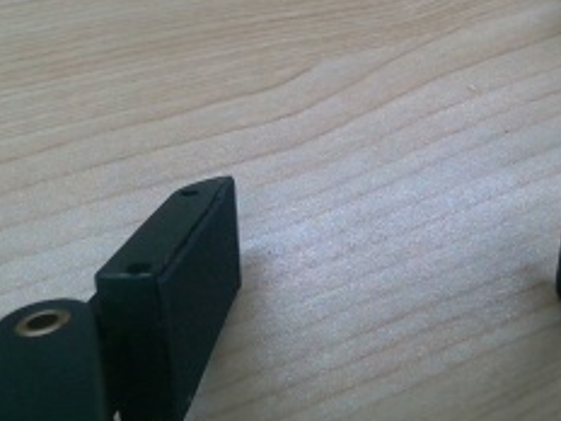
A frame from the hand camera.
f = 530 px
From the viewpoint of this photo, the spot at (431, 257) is 11.1 cm away.
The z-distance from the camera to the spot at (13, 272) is 11.9 cm.
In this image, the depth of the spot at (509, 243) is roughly 11.0 cm.
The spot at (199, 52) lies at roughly 14.1 cm from the camera.
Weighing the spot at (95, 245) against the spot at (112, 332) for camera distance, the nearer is the spot at (112, 332).
